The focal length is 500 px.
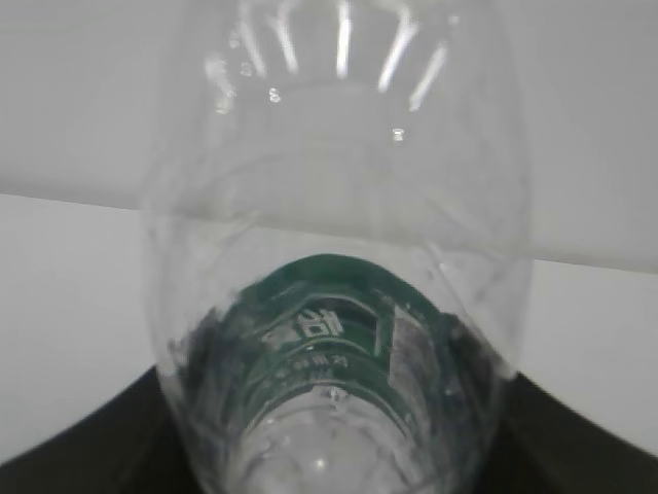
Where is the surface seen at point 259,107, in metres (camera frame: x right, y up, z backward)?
(-0.052, 0.088, -0.368)

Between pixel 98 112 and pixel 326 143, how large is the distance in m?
0.18

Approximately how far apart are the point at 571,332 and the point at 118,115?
37.4 centimetres

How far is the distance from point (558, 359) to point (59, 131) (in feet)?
1.34

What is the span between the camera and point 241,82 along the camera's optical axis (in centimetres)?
36.7

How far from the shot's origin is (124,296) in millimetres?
339

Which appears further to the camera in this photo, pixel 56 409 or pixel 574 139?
pixel 574 139

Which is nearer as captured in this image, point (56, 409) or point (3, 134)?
point (56, 409)

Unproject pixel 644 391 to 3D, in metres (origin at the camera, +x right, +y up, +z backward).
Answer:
(0.193, -0.101, -0.313)

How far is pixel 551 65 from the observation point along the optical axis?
0.36m

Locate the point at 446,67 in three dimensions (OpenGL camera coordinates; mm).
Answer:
(83, 116, -365)

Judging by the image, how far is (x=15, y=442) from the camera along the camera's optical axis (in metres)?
0.25

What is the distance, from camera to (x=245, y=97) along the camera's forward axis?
368 millimetres

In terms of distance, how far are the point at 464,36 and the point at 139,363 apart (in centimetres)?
30.3

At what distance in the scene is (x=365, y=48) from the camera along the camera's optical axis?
0.36 metres

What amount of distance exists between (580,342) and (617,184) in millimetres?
139

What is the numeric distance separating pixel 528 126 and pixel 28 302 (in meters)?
0.37

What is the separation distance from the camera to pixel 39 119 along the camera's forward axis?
405 mm

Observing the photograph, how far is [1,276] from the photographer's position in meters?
0.34

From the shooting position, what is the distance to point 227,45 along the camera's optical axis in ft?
1.19
